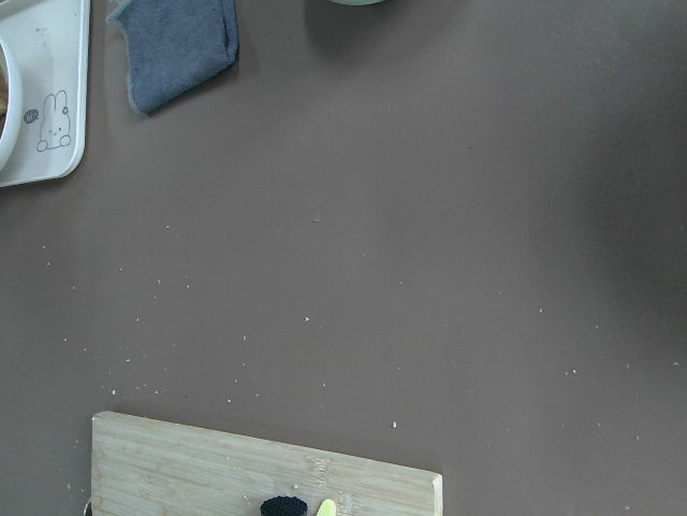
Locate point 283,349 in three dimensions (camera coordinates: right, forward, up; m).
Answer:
(-0.048, 0.389, -0.073)

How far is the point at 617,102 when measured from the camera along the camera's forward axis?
0.955 ft

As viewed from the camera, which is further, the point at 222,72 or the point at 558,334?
the point at 222,72

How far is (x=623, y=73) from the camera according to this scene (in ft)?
0.95

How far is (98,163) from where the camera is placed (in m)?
0.51

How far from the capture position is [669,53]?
0.28 meters

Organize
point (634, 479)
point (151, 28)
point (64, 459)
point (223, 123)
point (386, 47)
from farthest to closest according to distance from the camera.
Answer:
point (64, 459) > point (151, 28) > point (223, 123) > point (386, 47) > point (634, 479)

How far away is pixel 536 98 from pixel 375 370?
0.687ft

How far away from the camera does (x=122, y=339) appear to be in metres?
0.47

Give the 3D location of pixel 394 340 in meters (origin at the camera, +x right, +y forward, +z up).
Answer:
(0.035, 0.347, -0.059)

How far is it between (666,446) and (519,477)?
8.3cm

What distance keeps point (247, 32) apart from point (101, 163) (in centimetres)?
20.7

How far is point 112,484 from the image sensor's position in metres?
0.45

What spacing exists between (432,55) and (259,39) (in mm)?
158

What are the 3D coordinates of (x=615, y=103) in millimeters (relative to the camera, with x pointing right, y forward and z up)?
(159, 292, 90)

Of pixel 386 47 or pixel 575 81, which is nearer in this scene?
pixel 575 81

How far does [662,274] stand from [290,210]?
25.5 centimetres

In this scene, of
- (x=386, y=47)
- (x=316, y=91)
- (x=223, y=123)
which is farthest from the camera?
(x=223, y=123)

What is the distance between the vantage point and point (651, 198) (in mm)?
281

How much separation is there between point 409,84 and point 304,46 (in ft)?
0.33

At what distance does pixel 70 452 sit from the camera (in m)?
0.50

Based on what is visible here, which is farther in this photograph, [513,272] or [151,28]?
[151,28]

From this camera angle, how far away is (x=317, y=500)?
35.0 cm
